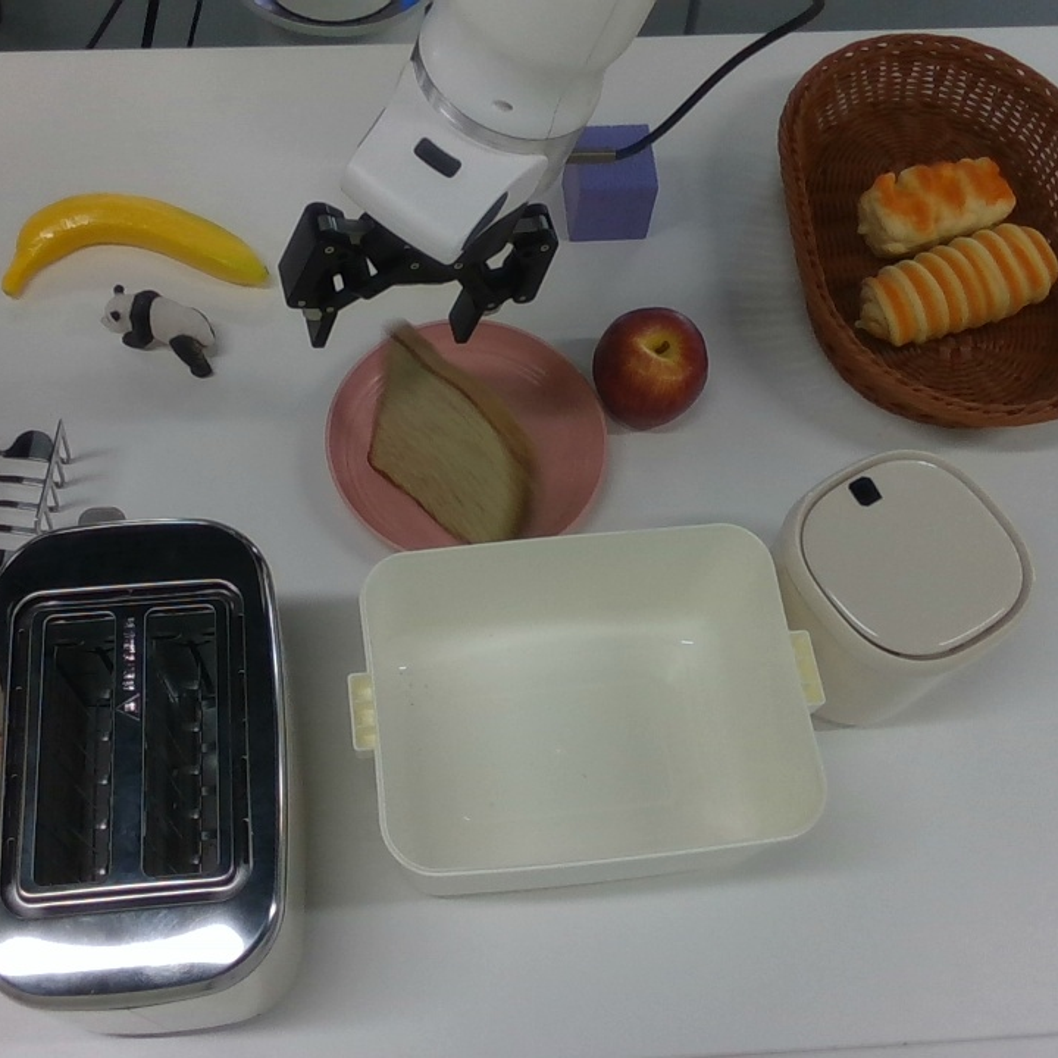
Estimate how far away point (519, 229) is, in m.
0.720
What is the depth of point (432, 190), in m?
0.580
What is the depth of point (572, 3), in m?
0.522
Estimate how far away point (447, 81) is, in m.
0.579
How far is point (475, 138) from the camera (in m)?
0.587
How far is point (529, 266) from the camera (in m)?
0.740
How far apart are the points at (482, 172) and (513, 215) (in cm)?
7.3
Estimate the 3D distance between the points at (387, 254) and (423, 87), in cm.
12.2
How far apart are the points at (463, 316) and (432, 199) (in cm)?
20.8
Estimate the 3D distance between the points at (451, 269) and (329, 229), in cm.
7.3
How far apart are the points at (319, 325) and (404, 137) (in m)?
0.186
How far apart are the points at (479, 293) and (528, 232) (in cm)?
4.5
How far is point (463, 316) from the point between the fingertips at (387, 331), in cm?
4.7
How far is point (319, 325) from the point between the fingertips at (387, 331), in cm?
5.2
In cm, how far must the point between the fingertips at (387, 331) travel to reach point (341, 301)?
6.5
